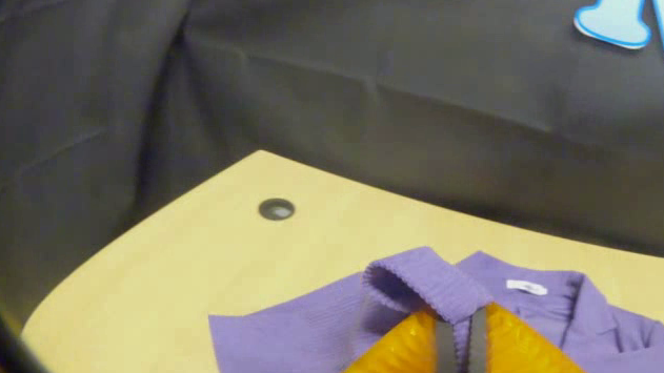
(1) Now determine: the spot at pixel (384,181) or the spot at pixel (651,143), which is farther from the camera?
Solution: spot at pixel (384,181)
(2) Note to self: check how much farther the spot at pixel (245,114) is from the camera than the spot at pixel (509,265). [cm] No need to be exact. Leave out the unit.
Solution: 39
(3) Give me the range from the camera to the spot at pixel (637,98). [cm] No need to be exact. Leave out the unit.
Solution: 33
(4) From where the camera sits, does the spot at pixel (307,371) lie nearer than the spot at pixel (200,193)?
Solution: yes
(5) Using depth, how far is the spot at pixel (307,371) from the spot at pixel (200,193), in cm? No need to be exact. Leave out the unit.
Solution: 39
